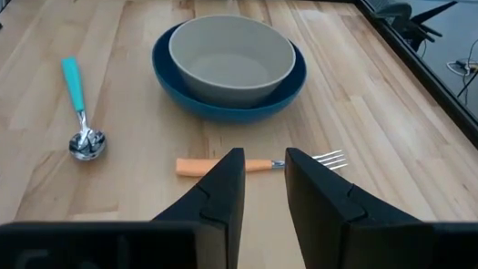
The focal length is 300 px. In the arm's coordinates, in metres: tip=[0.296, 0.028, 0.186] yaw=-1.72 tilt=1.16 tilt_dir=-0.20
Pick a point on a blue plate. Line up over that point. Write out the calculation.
Blue plate: at (218, 114)
Spot straight below the gripper: below the picture
Gap right in the picture ≈ -0.021 m
Gap up in the picture ≈ 0.186 m
Picture right, in the arm's axes = (cos(yaw), sin(yaw)) = (cos(-1.72), sin(-1.72)) = (-0.149, -0.989)
Picture up, in the arm's axes = (-sin(yaw), cos(yaw)) = (0.989, -0.149)
Move = gap right * picture right + gap up * picture up = -0.021 * (-0.149, -0.989) + 0.186 * (0.989, -0.149) = (0.187, -0.007) m
Goal = tip + move = (0.296, 0.028) + (0.187, -0.007) = (0.483, 0.021) m
Distance to move = sqrt(0.187^2 + (-0.007)^2) = 0.187 m
Lined up before the move (within 0.02 m)? 0.187 >= 0.02, so no
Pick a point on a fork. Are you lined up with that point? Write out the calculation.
Fork: at (191, 167)
Spot straight below the gripper: below the picture
Gap right in the picture ≈ -0.044 m
Gap up in the picture ≈ 0.128 m
Picture right, in the arm's axes = (cos(yaw), sin(yaw)) = (cos(-1.72), sin(-1.72)) = (-0.149, -0.989)
Picture up, in the arm's axes = (-sin(yaw), cos(yaw)) = (0.989, -0.149)
Move = gap right * picture right + gap up * picture up = -0.044 * (-0.149, -0.989) + 0.128 * (0.989, -0.149) = (0.133, 0.024) m
Goal = tip + move = (0.296, 0.028) + (0.133, 0.024) = (0.429, 0.052) m
Distance to move = sqrt(0.133^2 + 0.024^2) = 0.135 m
Lined up (within 0.02 m)? 0.135 >= 0.02, so no
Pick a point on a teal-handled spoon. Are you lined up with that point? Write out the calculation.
Teal-handled spoon: at (88, 141)
Spot straight below the gripper: below the picture
Gap right in the picture ≈ -0.162 m
Gap up in the picture ≈ 0.145 m
Picture right, in the arm's axes = (cos(yaw), sin(yaw)) = (cos(-1.72), sin(-1.72)) = (-0.149, -0.989)
Picture up, in the arm's axes = (-sin(yaw), cos(yaw)) = (0.989, -0.149)
Move = gap right * picture right + gap up * picture up = -0.162 * (-0.149, -0.989) + 0.145 * (0.989, -0.149) = (0.168, 0.139) m
Goal = tip + move = (0.296, 0.028) + (0.168, 0.139) = (0.464, 0.167) m
Distance to move = sqrt(0.168^2 + 0.139^2) = 0.218 m
Lined up (within 0.02 m)? 0.218 >= 0.02, so no
